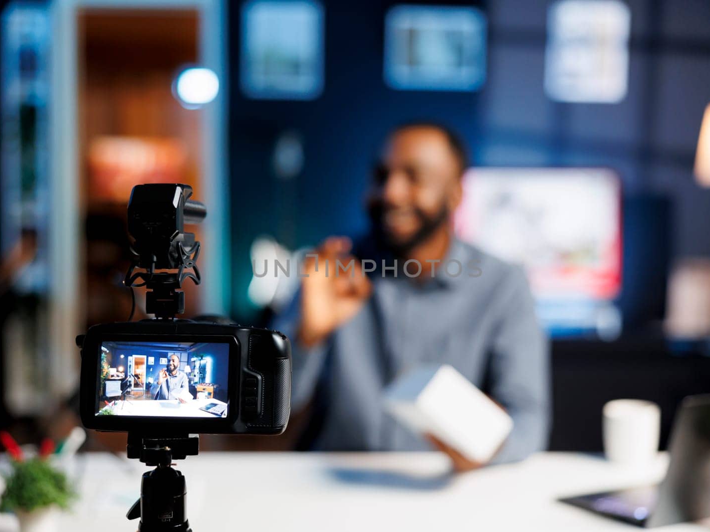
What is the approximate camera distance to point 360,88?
410 centimetres

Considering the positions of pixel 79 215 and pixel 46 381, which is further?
pixel 79 215

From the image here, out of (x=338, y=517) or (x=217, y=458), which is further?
(x=217, y=458)

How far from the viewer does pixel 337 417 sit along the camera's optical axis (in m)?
1.87

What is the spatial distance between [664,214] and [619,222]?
0.56 meters

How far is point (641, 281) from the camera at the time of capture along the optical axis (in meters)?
4.08

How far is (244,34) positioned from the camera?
405 centimetres

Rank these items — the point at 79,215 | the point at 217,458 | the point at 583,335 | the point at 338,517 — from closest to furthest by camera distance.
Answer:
1. the point at 338,517
2. the point at 217,458
3. the point at 583,335
4. the point at 79,215

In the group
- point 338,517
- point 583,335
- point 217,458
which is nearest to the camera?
point 338,517

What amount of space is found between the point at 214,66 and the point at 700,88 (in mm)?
2738

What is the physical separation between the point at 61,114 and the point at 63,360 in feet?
4.66

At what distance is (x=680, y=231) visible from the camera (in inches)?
162

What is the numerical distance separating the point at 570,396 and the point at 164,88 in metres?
4.85

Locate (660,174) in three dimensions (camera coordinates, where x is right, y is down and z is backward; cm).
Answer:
(173, -52, -412)

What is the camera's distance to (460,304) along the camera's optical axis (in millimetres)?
1966

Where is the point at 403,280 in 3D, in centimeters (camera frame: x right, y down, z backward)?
(13, 4, -202)

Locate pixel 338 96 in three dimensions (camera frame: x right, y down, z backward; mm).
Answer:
(-94, -942, -4095)

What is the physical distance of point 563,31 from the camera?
13.4ft

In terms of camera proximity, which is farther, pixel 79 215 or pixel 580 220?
pixel 79 215

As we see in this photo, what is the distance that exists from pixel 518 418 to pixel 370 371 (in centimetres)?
45

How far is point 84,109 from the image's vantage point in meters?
6.53

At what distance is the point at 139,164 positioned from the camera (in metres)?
6.40

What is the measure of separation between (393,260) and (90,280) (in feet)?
14.7
